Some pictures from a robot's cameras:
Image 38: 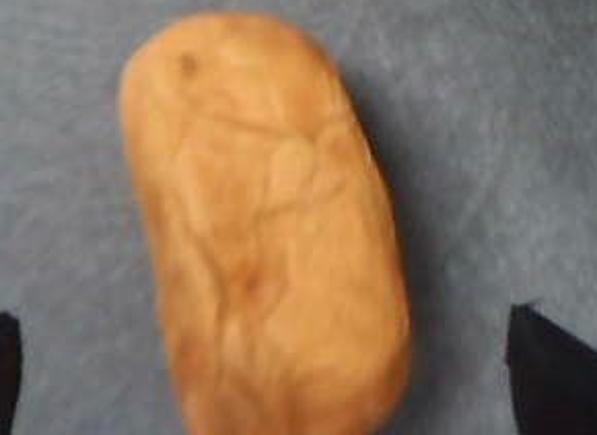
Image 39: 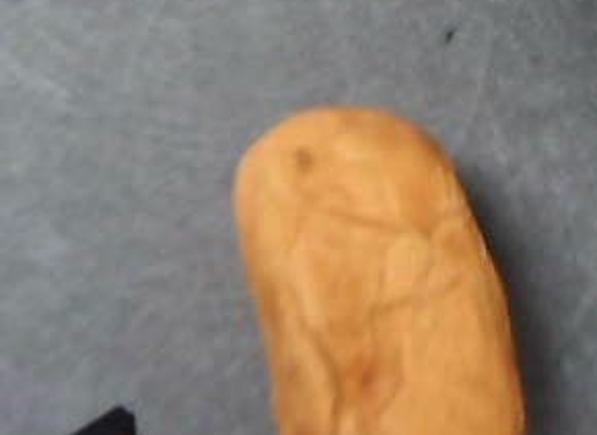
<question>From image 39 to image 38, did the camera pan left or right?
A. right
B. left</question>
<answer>A.</answer>
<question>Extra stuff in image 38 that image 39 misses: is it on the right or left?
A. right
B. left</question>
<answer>A.</answer>
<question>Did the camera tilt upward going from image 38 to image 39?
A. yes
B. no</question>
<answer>A.</answer>
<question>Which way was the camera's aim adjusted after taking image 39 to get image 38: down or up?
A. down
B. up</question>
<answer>A.</answer>
